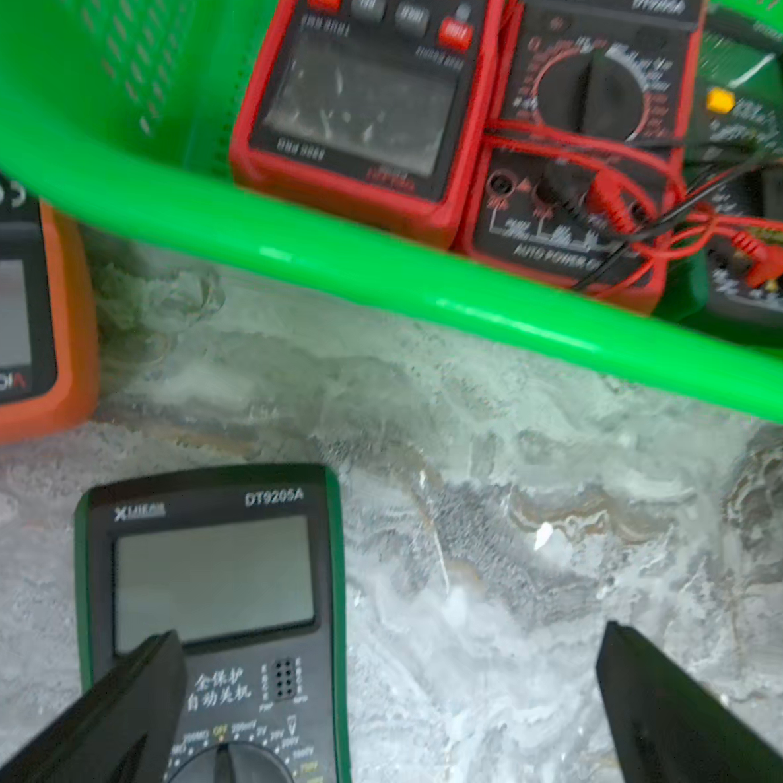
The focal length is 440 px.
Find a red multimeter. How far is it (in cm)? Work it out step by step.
Location: (364, 110)
Opposite edges: (255, 68), (484, 121)
Size in the image = √((484 - 255)² + (121 - 68)²) = 235 px
True size ≈ 7.6 cm
Distance from the camera = focal length × true size / size in the image = 440 × 7.6 / 235 = 14.2 cm
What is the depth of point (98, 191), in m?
0.089
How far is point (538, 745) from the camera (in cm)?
18.7
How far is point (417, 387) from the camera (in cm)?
19.7
